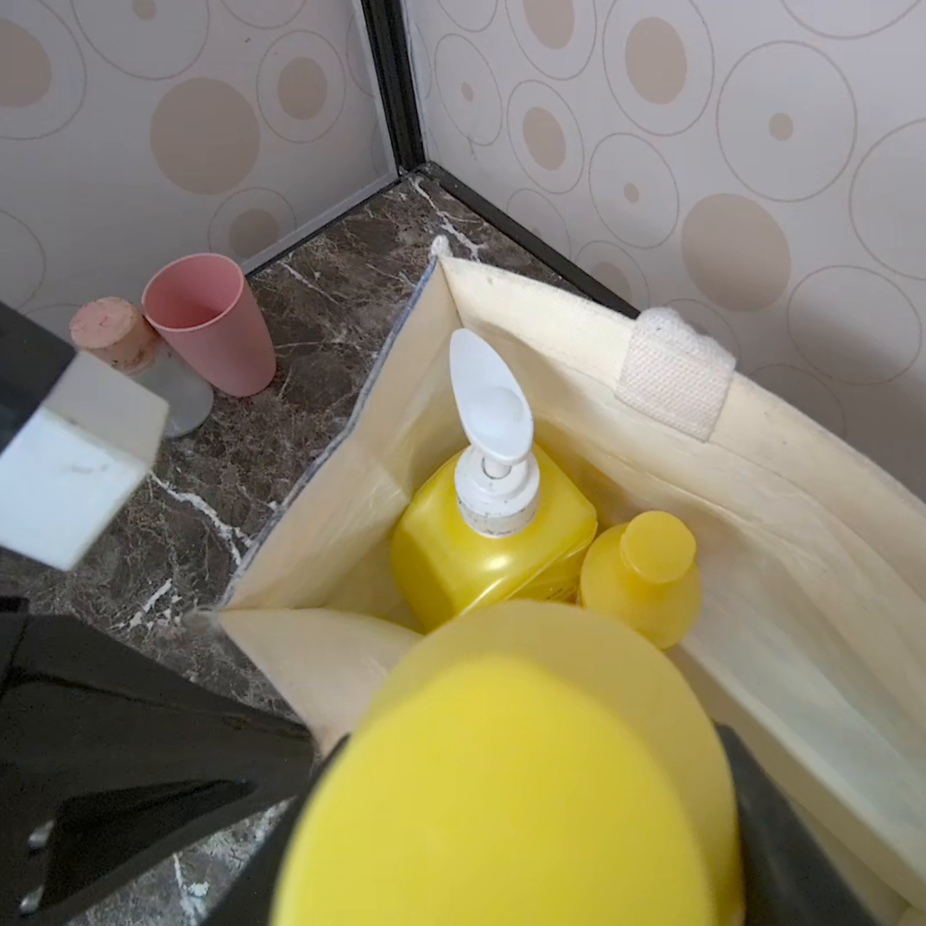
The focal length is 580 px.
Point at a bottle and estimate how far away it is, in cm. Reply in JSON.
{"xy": [495, 529], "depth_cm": 23.6}
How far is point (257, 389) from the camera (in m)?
0.54
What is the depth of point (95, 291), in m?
0.57
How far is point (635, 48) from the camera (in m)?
0.45
